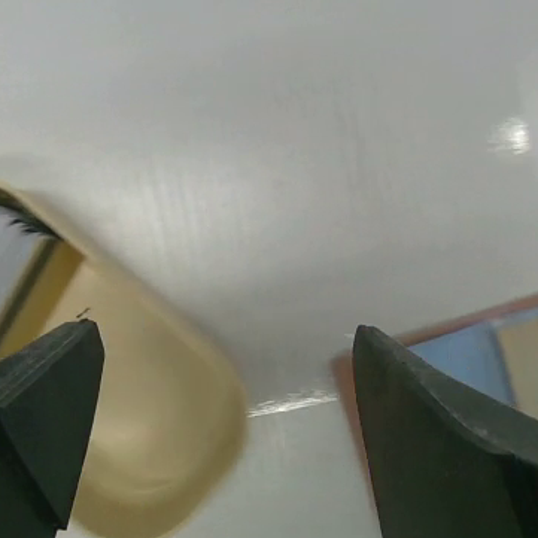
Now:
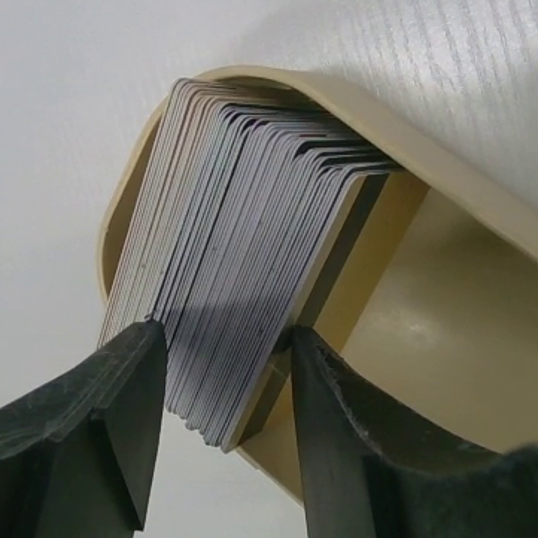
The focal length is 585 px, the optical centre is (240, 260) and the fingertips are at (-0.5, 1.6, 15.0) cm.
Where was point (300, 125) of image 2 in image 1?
[12, 211]
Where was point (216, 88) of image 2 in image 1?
out of view
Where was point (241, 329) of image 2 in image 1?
out of view
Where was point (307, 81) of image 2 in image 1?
[25, 194]
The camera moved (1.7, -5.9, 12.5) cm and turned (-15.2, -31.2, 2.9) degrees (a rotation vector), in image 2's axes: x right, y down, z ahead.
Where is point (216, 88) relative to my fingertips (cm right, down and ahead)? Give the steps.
Match in image 1: out of view, so can't triangulate
Depth by eye ~ 13.9 cm
Right of the camera = (x - centre x) * depth / focal length = (216 - 240) * 13.9 / 585 = -0.6 cm
Down from the camera = (y - centre y) * depth / focal length = (88 - 260) * 13.9 / 585 = -4.1 cm
Offset = (right, down, depth) - fingertips = (-0.6, -4.1, 13.9) - (-0.5, 1.6, 15.0) = (-0.1, -5.7, -1.1) cm
Between the fingers? no
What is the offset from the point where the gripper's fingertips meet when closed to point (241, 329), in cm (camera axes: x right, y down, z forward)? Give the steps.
Match in image 1: out of view, so can't triangulate
Depth by eye ~ 14.3 cm
Right of the camera = (x - centre x) * depth / focal length = (241 - 240) * 14.3 / 585 = 0.0 cm
Down from the camera = (y - centre y) * depth / focal length = (329 - 260) * 14.3 / 585 = 1.7 cm
Offset = (right, down, depth) - fingertips = (0.0, 1.7, 14.3) - (-0.5, 1.6, 15.0) = (0.5, 0.1, -0.7) cm
Between the fingers? yes
